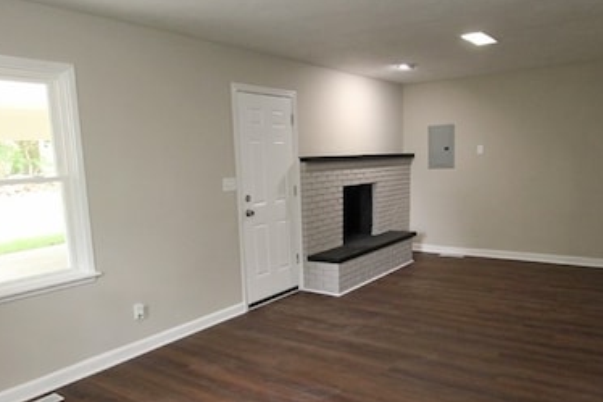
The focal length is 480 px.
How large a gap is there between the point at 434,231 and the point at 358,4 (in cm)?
433

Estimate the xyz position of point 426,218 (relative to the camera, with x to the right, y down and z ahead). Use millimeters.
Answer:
(1789, 269, 6908)

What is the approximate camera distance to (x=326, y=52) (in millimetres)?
4646

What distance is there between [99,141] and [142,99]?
478mm

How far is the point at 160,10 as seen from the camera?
3204mm

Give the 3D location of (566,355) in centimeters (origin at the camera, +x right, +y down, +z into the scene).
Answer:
(182, 107, 325)

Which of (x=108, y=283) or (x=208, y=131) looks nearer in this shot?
(x=108, y=283)

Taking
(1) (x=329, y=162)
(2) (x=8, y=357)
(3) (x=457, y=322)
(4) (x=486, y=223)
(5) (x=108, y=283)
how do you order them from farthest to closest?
(4) (x=486, y=223) → (1) (x=329, y=162) → (3) (x=457, y=322) → (5) (x=108, y=283) → (2) (x=8, y=357)

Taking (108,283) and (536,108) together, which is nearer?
(108,283)

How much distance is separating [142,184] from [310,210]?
2.03 meters

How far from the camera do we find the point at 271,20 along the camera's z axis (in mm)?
3485

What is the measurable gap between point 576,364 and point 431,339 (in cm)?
96

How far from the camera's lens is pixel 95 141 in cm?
326

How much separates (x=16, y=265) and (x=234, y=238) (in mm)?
1779

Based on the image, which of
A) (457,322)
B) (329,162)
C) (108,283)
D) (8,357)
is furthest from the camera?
(329,162)

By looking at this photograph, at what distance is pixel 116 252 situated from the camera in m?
3.40

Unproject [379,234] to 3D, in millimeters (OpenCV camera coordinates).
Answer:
(1011, 451, 6221)

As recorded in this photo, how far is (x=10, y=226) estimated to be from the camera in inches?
116

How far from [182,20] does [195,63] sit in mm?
529

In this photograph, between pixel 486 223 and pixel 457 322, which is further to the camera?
pixel 486 223

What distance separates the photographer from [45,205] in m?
3.14

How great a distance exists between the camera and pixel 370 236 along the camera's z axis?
6.14m

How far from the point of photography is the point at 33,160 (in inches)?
120
